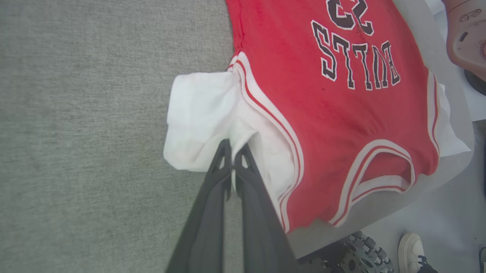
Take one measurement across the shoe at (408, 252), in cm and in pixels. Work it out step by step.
True size ≈ 8.3 cm
Endpoints: (398, 252), (423, 252)
Apparent size = 423 - 398 = 25 px
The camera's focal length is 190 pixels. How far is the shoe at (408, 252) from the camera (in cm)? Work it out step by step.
Depth = focal length · true size / apparent size = 190 · 8.3 / 25 = 63.1 cm
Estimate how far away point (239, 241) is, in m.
0.151
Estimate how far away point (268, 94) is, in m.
0.166
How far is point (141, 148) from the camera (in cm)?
12.7
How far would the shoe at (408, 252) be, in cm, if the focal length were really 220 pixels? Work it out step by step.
Depth = focal length · true size / apparent size = 220 · 8.3 / 25 = 73.0 cm
